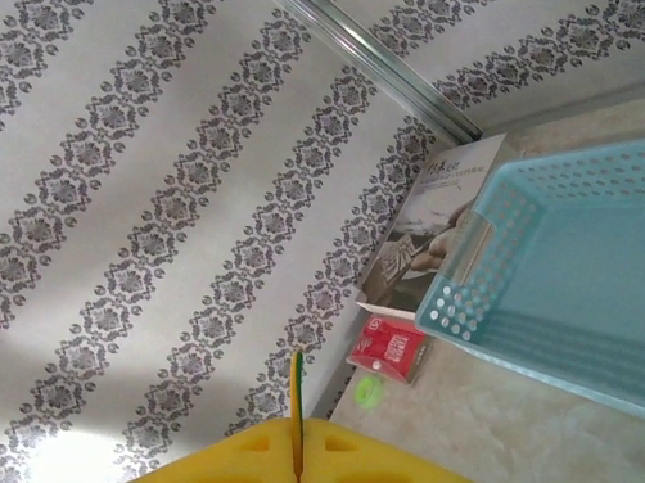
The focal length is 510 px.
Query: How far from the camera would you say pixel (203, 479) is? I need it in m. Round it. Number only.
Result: 0.07
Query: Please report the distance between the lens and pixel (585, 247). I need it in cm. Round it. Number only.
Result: 52
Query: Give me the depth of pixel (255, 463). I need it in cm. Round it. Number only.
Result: 7
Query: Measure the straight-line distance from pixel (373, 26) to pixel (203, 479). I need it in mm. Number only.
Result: 783
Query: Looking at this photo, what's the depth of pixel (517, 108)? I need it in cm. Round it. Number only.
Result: 77
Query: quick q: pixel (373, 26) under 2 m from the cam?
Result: Yes
